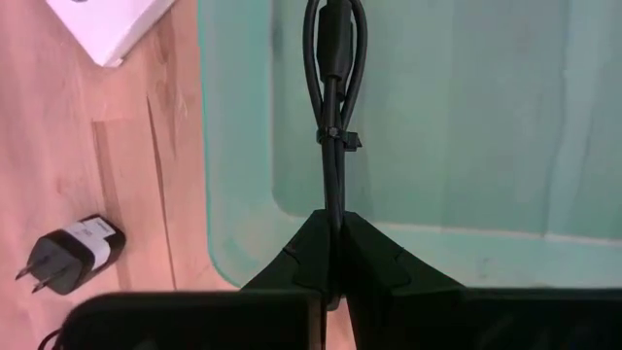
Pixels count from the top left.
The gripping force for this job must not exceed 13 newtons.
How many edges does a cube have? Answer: A cube has twelve edges.
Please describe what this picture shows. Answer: A black gripper holds a tied black cable over a pale green translucent bin on a wooden surface, with a black plug adapter and part of a white object to the left.
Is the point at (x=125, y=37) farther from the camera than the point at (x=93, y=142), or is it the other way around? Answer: The point at (x=93, y=142).
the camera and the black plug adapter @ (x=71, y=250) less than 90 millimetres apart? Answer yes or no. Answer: No.
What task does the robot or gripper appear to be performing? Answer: The gripper appears to be moving a bundled black cable into or out of a container.
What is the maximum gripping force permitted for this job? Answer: 13 newtons
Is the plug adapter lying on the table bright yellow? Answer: No, the plug adapter is black with a white label.
